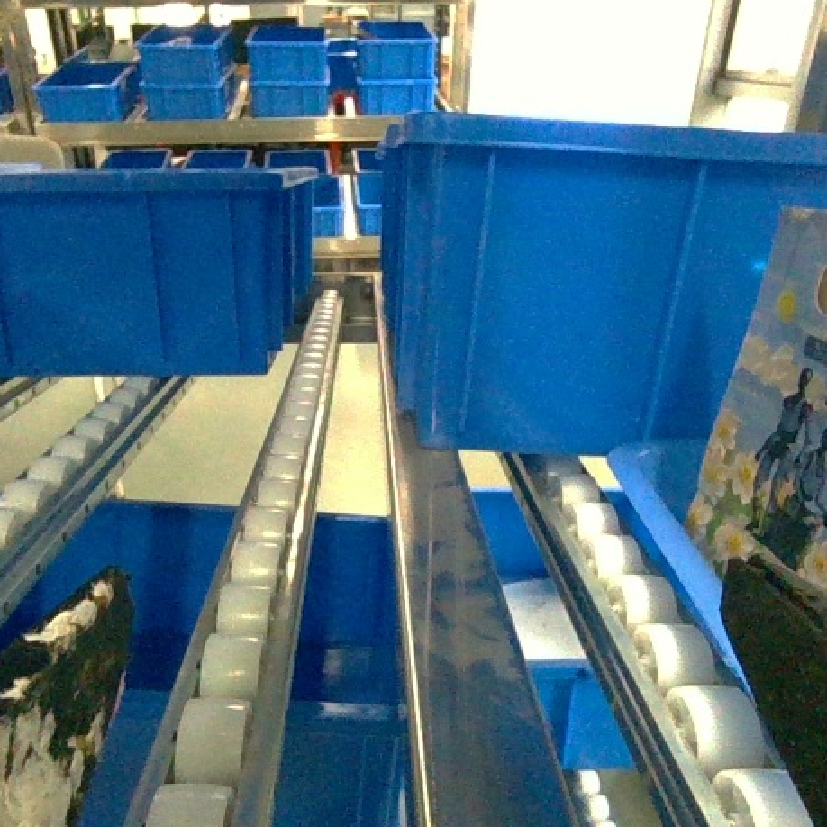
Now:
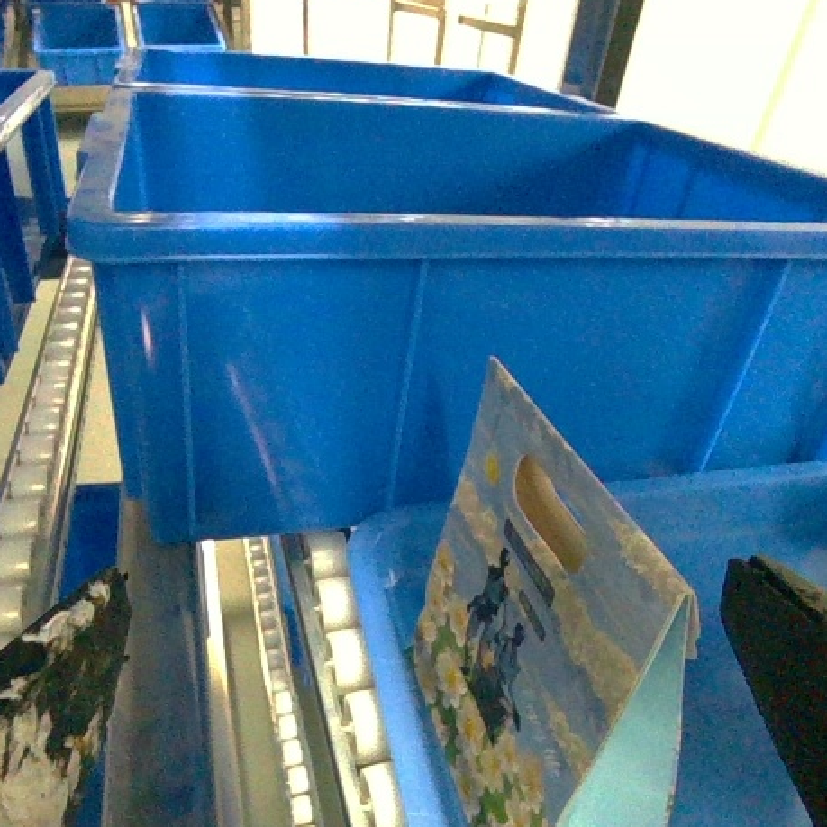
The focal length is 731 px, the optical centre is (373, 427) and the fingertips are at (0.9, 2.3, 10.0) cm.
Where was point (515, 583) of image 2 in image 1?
[820, 392]
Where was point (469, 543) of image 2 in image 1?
[757, 392]
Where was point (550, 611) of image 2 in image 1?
out of view
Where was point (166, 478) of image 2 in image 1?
[446, 376]
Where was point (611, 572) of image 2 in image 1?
out of view
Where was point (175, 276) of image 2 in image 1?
[487, 162]
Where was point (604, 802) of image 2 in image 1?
out of view
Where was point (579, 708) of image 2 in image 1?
out of view
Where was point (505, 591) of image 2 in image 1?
[806, 410]
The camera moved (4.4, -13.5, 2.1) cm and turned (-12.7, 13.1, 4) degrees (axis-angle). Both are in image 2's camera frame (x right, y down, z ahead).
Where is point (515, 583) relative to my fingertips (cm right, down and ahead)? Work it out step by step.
Same point in image 1: (820, 392)
Lens distortion: small
Corrected for the turn = (820, 392) rotated by (12.7, -13.1, -4) degrees = (618, 213)
Parallax in y = 213 - 583 = -370 px
Pixels from centre = 213 - 427 = -214 px
Depth = (focal length × move down - pixels from centre × move ahead) / parallax = (731 × (-13.5) - (-214) × 2.1) / (-370) = (-9868.5 - (-449.4)) / (-370) = -9419.1 / (-370) = 25.5 cm
Right of the camera = (x - centre x) × depth / focal length = (515 - 373) × 25.5 / 731 = 5.0 cm
Down from the camera = (y - centre y) × depth / focal length = (583 - 427) × 25.5 / 731 = 5.4 cm
From the fingertips = (right, down, depth) - fingertips = (5.0, 5.4, 25.5) - (0.9, 2.3, 10.0) = (4.1, 3.1, 15.5) cm
Between the fingers? no
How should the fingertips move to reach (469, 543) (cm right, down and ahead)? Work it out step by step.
Same point in image 1: (757, 392)
Lens distortion: small
Corrected for the turn = (757, 392) rotated by (12.7, -13.1, -4) degrees = (565, 215)
Parallax in y = 215 - 543 = -328 px
Pixels from centre = 215 - 427 = -212 px
Depth = (focal length × move down - pixels from centre × move ahead) / parallax = (731 × (-13.5) - (-212) × 2.1) / (-328) = (-9868.5 - (-445.2)) / (-328) = -9423.3 / (-328) = 28.7 cm
Right of the camera = (x - centre x) × depth / focal length = (469 - 373) × 28.7 / 731 = 3.8 cm
Down from the camera = (y - centre y) × depth / focal length = (543 - 427) × 28.7 / 731 = 4.6 cm
From the fingertips = (right, down, depth) - fingertips = (3.8, 4.6, 28.7) - (0.9, 2.3, 10.0) = (2.9, 2.3, 18.7) cm
Between the fingers? no
